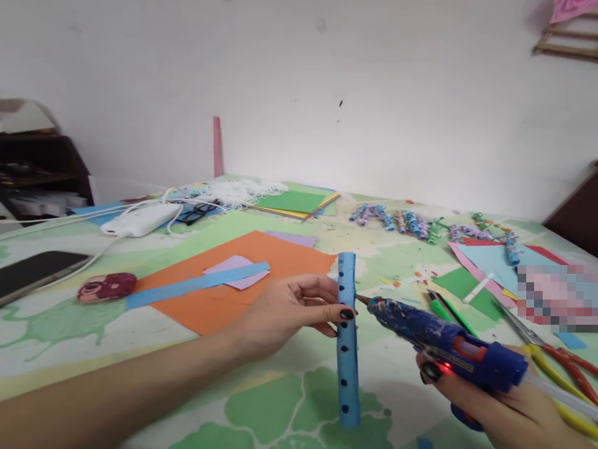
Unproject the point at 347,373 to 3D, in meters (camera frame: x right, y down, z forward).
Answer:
(0.040, 0.167, 0.174)

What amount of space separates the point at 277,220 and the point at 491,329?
1.628 ft

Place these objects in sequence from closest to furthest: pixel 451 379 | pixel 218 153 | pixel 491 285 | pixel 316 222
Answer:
pixel 451 379 < pixel 491 285 < pixel 316 222 < pixel 218 153

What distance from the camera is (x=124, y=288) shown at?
0.33m

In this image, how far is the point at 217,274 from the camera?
14.47 inches

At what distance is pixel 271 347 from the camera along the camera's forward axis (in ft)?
0.61

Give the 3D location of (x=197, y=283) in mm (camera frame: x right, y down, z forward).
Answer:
(-146, 116, 347)

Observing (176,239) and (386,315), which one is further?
(176,239)

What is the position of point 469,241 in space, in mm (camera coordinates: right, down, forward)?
(413, 54, 489)

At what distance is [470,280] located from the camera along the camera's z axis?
367 millimetres

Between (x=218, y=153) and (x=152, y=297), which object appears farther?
(x=218, y=153)

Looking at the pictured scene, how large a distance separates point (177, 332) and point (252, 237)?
25.9 cm

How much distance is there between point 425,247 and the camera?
48.0 centimetres

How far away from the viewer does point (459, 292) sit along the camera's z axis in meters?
0.34

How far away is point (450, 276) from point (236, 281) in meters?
0.38

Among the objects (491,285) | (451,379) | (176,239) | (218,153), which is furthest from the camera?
(218,153)

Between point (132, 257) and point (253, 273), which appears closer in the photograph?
point (253, 273)

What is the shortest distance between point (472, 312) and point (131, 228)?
2.047 ft

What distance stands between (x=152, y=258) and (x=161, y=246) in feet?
0.14

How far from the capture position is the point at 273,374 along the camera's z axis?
0.22 meters

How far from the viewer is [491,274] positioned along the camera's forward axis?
1.257 ft

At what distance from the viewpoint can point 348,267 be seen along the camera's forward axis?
0.695 ft

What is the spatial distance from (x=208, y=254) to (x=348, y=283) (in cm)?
30.2
